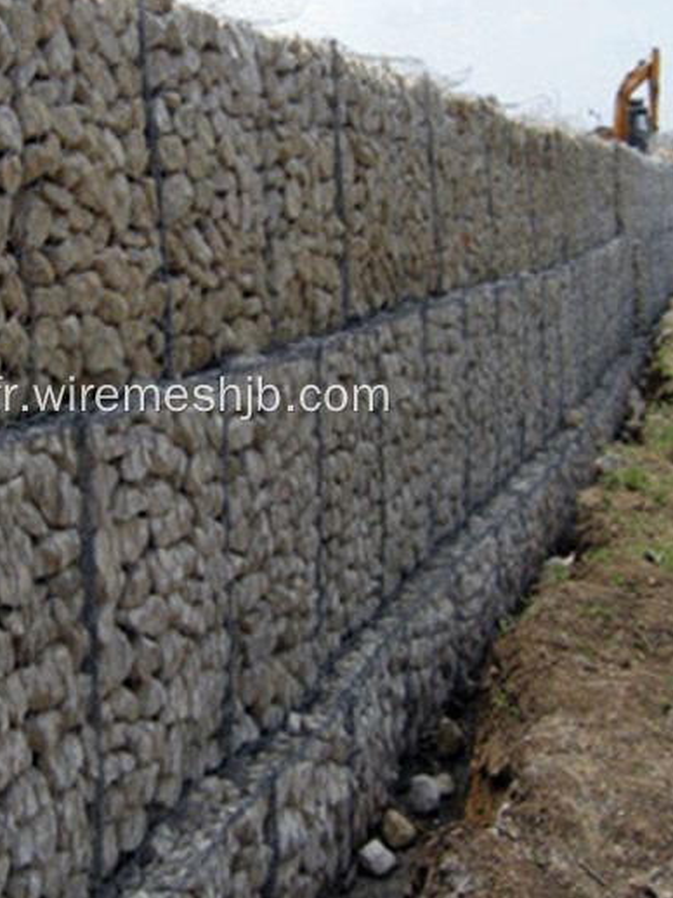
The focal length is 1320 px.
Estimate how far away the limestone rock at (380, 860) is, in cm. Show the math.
Edges: (362, 845), (390, 873)
Actual size ≈ 21.7 cm
Size in pixels = √((390 - 362)² + (873 - 845)²) = 40 px
Depth = focal length · actual size / size in pixels = 1320 · 21.7 / 40 = 716.1 cm
